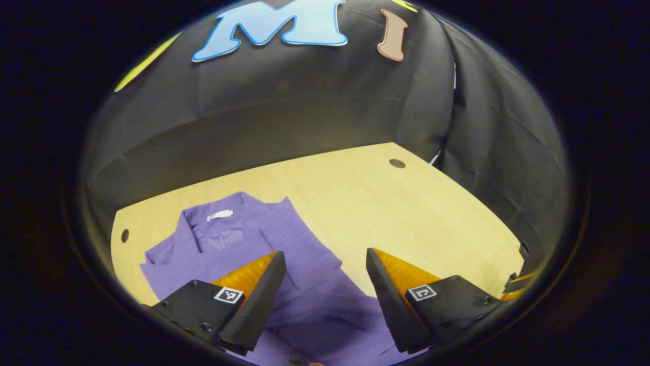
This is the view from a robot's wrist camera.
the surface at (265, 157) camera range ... 442 mm
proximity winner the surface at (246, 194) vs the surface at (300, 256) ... the surface at (300, 256)
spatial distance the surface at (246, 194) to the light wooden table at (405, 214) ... 329 mm
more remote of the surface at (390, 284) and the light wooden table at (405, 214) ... the light wooden table at (405, 214)
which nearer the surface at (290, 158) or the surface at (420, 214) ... the surface at (420, 214)
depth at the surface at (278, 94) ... 335 mm
